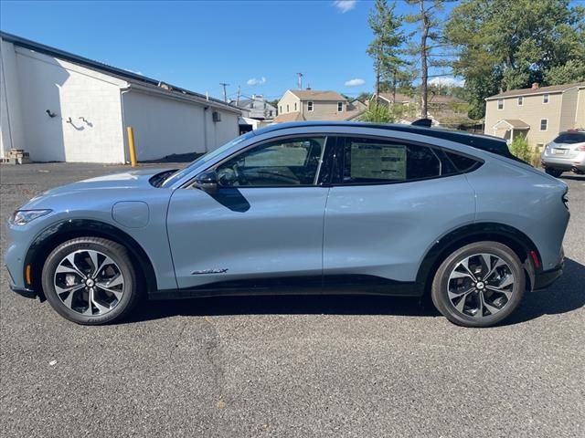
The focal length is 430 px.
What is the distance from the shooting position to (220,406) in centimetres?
255

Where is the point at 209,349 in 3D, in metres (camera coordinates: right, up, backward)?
(-0.62, -0.98, -3.16)

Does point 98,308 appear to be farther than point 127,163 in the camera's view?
No

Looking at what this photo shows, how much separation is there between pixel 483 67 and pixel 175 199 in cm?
3067

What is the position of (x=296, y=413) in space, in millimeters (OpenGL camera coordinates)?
(24, -1140, -2484)

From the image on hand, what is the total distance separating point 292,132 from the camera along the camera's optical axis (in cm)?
355

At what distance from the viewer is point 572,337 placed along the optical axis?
3.37 m

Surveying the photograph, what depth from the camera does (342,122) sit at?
3.71 metres

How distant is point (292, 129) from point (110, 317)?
216 centimetres

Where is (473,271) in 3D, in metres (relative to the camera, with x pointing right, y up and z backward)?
(1.48, -0.43, -3.48)

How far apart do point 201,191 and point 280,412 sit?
175cm

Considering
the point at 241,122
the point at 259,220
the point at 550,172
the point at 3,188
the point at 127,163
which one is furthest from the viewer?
the point at 241,122

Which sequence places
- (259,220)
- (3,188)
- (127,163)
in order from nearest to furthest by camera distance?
(259,220) → (3,188) → (127,163)

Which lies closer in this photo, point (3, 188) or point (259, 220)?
point (259, 220)

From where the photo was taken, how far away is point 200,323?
3592mm

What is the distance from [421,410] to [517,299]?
5.04ft

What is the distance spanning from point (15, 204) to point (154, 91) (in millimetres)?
13106

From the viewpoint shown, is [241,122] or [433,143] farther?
[241,122]

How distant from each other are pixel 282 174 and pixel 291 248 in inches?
24.2

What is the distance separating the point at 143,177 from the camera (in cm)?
404

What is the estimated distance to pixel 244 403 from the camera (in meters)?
2.57

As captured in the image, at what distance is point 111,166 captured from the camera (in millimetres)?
17359

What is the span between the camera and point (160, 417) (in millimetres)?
2447
